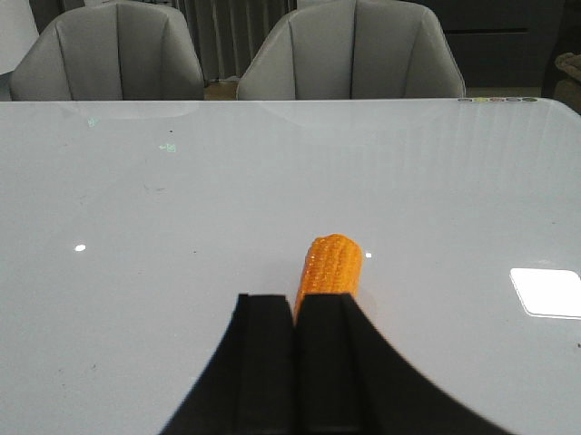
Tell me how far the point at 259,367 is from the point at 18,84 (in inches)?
49.18

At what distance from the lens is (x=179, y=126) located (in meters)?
0.785

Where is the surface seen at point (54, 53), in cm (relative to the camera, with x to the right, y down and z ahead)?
(-58.9, -38.8, 114.3)

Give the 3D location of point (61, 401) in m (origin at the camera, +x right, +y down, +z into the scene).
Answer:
(-0.149, 0.128, 0.298)

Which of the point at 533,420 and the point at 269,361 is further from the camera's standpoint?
the point at 533,420

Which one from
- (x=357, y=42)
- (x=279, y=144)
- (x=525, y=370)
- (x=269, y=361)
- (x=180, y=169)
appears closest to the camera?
(x=269, y=361)

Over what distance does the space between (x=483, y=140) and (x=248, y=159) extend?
1.165ft

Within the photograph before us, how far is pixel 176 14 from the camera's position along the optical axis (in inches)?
45.46

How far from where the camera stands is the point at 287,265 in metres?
0.419

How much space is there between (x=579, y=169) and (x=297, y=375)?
2.040ft

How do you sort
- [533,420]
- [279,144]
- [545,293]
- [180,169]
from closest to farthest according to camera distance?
1. [533,420]
2. [545,293]
3. [180,169]
4. [279,144]

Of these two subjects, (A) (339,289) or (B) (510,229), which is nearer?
(A) (339,289)

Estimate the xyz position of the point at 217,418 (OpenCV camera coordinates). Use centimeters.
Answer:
(-1.2, 3.5, 7.4)

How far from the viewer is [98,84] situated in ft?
3.908

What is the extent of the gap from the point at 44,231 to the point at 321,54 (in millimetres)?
729

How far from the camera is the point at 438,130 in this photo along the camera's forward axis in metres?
0.725

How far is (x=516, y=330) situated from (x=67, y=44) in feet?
3.954

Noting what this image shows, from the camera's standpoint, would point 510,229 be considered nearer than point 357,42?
Yes

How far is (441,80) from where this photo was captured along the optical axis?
36.21 inches

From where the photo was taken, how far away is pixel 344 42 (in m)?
1.013

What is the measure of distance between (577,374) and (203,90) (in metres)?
0.973

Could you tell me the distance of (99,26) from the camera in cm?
116.4

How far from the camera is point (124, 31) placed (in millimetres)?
1167
